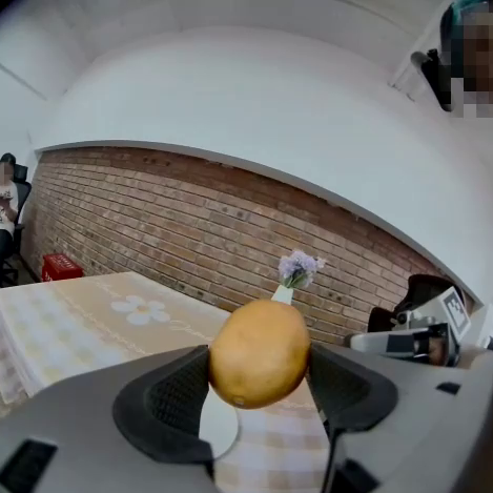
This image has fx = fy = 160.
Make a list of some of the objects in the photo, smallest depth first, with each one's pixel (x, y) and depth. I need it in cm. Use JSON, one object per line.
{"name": "purple flower bouquet", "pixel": [298, 270], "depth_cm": 47.9}
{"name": "white vase", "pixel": [284, 294], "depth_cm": 50.6}

